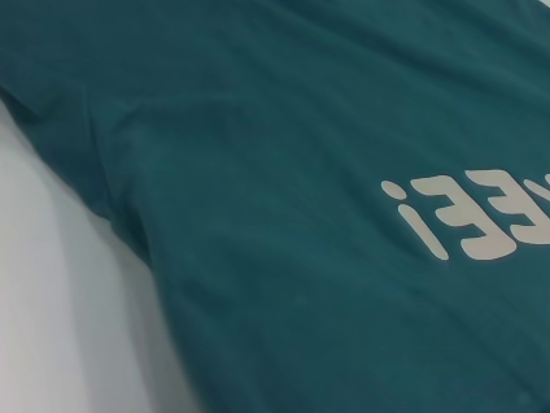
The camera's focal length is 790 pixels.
larger camera distance the point at (394, 111) or the point at (171, 227):
The point at (394, 111).
shirt (x, y):
(302, 70)
the point at (75, 301) distance from viewpoint:
255 millimeters.
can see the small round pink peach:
False.
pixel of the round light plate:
Not in this picture.
